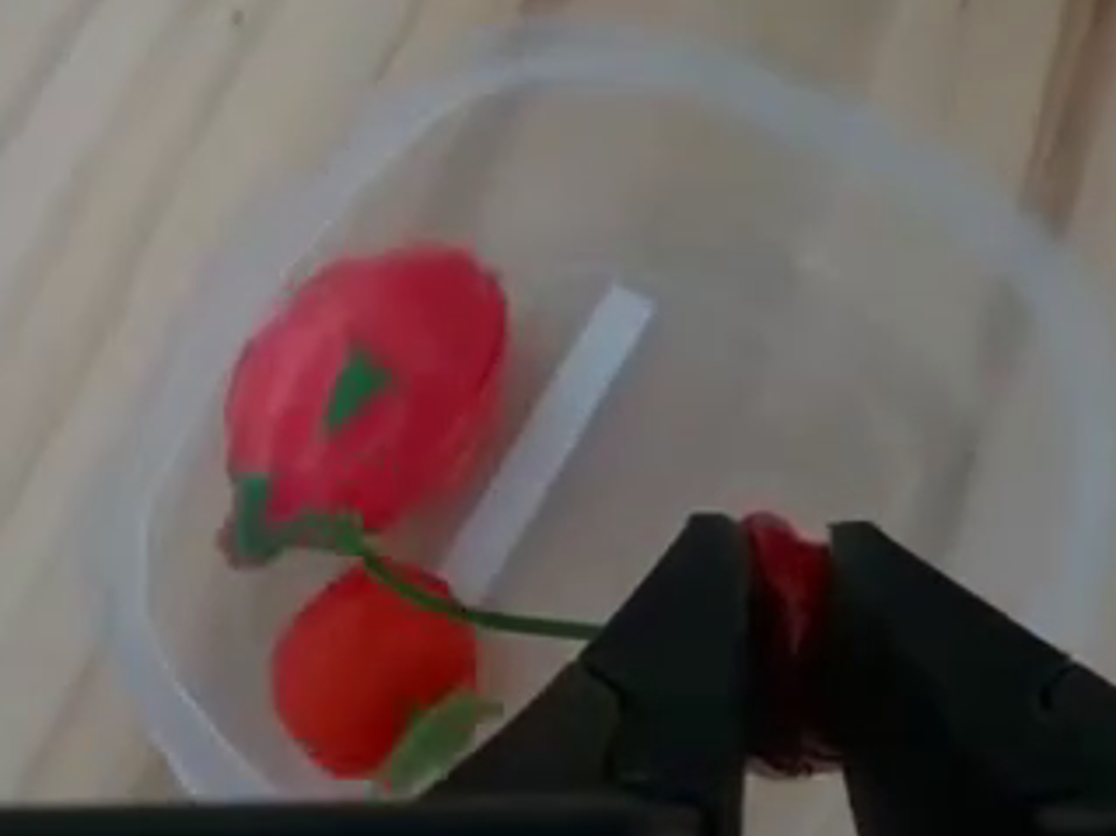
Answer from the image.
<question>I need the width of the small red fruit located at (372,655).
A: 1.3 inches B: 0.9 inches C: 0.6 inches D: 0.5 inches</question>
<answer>A</answer>
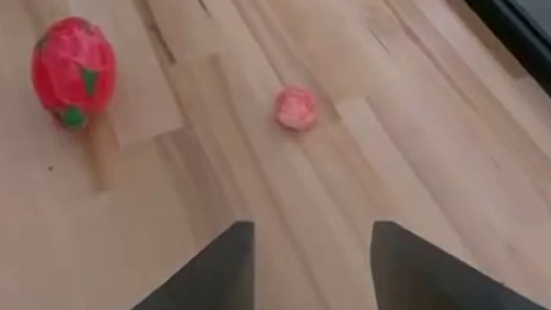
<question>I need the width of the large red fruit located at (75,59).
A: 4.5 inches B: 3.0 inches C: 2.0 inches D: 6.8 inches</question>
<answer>C</answer>
